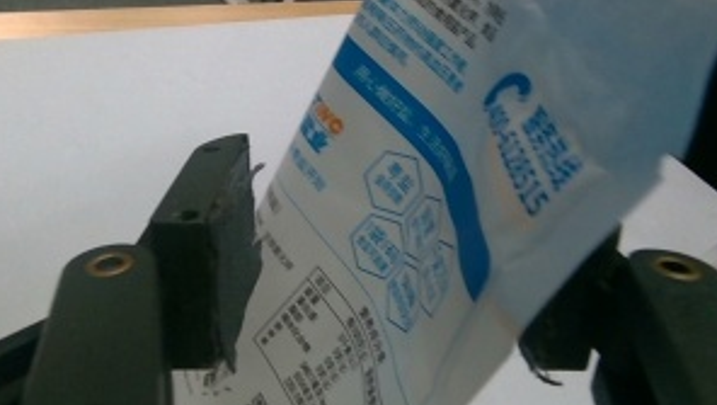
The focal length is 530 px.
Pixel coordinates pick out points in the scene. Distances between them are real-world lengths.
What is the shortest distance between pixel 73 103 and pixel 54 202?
6.8 centimetres

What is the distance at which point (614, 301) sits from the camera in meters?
0.081

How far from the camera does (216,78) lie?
12.70 inches

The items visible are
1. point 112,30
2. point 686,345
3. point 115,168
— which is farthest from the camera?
point 112,30

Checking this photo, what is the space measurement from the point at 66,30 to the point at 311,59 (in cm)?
16.3

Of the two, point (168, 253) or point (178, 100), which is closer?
point (168, 253)

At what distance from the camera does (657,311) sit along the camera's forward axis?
6.9 centimetres

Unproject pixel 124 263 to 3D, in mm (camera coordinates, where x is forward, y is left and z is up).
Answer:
(74, 34, -9)

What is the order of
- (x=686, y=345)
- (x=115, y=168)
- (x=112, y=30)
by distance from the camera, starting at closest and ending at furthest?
(x=686, y=345) → (x=115, y=168) → (x=112, y=30)

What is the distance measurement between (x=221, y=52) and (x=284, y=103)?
0.057m

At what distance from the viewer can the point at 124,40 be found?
0.310m

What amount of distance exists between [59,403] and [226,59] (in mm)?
317

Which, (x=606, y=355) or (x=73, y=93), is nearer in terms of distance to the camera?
(x=606, y=355)

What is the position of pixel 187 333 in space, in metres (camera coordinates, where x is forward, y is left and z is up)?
(0.080, 0.026, -0.020)

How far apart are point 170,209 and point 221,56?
0.285 metres

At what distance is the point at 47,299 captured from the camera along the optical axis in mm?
190

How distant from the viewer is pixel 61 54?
280mm

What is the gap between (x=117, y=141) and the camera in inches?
10.05

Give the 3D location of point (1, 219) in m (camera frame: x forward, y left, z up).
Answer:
(0.203, 0.144, -0.007)

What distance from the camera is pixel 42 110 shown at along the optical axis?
24.8cm

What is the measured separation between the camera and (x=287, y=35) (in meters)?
0.394

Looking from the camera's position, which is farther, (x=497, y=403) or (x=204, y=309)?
(x=497, y=403)

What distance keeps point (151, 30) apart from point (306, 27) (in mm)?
128
